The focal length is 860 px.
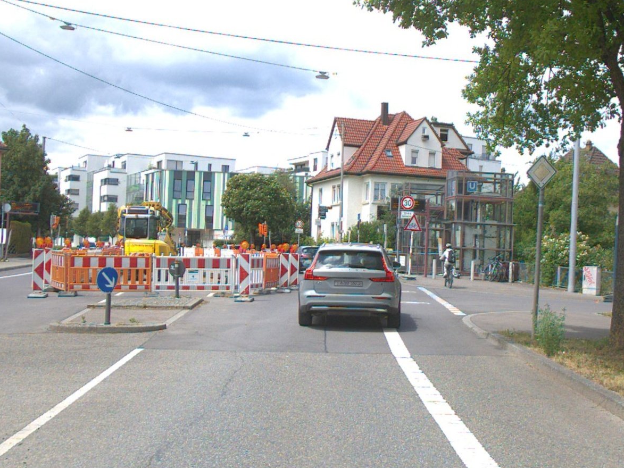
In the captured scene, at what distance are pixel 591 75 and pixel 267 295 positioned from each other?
13393mm

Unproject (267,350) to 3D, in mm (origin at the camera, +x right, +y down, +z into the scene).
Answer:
(-636, 1568, 12181)

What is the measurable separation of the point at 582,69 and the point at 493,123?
8.98 feet

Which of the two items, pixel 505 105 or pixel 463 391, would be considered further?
pixel 505 105

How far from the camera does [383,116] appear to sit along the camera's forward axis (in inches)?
3062

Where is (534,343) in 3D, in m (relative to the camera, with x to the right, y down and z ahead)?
(3.31, 1.55, 12.70)

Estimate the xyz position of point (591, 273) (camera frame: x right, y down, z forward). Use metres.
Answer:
(11.26, 1.53, 34.44)

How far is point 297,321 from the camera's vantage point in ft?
53.8

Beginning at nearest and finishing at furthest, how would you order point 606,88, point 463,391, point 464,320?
point 463,391 < point 606,88 < point 464,320

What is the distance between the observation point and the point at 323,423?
727 centimetres

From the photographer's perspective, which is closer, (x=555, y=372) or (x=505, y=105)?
(x=555, y=372)

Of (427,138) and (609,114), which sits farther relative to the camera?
(427,138)

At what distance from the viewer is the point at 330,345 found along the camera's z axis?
12.7 meters

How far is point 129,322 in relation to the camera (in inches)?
607

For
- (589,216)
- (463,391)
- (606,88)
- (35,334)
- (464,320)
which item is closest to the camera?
(463,391)

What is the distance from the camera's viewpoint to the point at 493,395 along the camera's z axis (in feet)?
28.9

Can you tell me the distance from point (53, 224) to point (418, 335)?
5736 cm

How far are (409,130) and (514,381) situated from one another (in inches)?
2577

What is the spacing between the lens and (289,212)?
75.4 metres

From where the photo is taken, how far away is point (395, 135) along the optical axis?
74.9m

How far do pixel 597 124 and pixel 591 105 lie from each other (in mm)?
332

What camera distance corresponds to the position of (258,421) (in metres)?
7.24

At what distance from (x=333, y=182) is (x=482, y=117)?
6114cm
